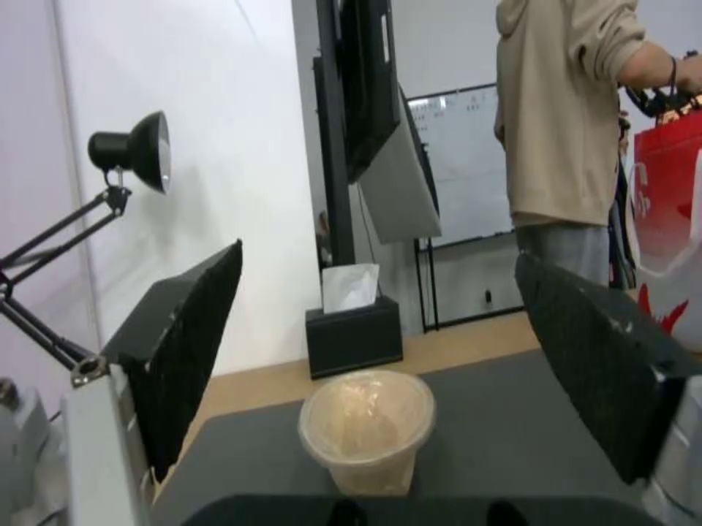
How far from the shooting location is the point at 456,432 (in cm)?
48.0

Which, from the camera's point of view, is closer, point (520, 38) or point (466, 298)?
point (520, 38)

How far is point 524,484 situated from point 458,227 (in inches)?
107.60

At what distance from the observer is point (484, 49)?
2995 millimetres

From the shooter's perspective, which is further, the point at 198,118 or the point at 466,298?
the point at 466,298

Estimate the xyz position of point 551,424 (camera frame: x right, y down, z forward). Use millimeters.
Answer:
(264, 159, 458)

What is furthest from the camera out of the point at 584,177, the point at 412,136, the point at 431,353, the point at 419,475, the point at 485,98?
the point at 485,98

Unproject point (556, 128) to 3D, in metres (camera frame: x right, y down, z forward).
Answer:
(0.695, -0.340, 1.185)

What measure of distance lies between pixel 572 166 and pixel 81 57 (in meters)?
1.420

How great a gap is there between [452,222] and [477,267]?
0.425m

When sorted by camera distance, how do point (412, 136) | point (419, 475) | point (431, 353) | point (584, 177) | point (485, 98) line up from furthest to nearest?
point (485, 98), point (412, 136), point (584, 177), point (431, 353), point (419, 475)

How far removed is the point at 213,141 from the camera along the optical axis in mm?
870

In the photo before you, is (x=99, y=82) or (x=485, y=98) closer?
(x=99, y=82)

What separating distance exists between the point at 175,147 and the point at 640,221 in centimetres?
96.0

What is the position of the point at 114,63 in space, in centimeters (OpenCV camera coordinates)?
(-56.7, -35.9, 84.6)

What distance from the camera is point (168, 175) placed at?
2.408 feet

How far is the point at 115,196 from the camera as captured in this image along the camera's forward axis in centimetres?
69.1

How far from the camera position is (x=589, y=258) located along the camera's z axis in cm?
122.3

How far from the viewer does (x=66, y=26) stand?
83.5 centimetres

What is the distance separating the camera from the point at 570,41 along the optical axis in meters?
1.099

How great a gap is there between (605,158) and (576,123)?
12.9 centimetres

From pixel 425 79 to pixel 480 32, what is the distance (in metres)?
0.547

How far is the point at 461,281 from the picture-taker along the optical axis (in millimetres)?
3148
